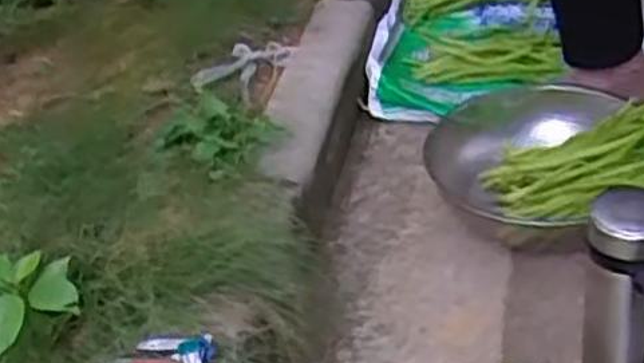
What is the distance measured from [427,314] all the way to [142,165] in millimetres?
438

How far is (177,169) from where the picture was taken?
123.0 centimetres

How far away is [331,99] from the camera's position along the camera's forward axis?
1331 millimetres

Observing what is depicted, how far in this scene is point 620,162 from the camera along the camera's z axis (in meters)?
1.156

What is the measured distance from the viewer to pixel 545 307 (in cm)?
111.8

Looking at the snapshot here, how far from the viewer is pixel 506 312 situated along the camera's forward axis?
1.117 metres

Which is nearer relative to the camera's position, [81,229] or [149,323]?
[149,323]

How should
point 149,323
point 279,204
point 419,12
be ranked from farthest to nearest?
1. point 419,12
2. point 279,204
3. point 149,323

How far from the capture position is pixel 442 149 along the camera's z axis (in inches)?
52.02

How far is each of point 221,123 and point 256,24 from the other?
1.387 ft

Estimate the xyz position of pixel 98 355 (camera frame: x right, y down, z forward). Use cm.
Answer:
(-23.3, 18.2, 96.2)

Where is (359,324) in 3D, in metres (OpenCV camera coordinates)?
(0.046, 0.177, 1.138)

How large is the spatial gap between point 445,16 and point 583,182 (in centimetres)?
67.7

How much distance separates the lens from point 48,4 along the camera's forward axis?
2003mm

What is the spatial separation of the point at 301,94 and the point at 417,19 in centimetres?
51.3

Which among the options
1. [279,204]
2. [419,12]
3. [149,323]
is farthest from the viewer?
[419,12]

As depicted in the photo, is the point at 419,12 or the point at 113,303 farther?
the point at 419,12

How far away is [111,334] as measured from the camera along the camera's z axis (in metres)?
0.971

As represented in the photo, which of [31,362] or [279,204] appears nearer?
[31,362]

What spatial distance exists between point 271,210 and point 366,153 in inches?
14.01

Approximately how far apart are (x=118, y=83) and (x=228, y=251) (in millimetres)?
716

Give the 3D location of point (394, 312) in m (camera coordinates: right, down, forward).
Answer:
(0.090, 0.164, 1.152)

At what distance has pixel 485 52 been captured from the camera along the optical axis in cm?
157.4
